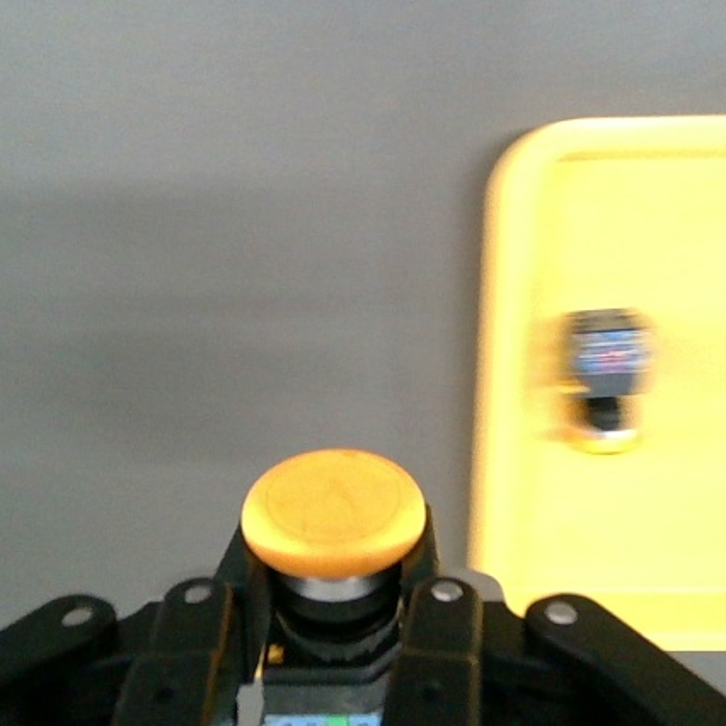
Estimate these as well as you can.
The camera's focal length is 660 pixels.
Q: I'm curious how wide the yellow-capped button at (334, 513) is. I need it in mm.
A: 38 millimetres
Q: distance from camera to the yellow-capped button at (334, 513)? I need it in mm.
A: 135 millimetres
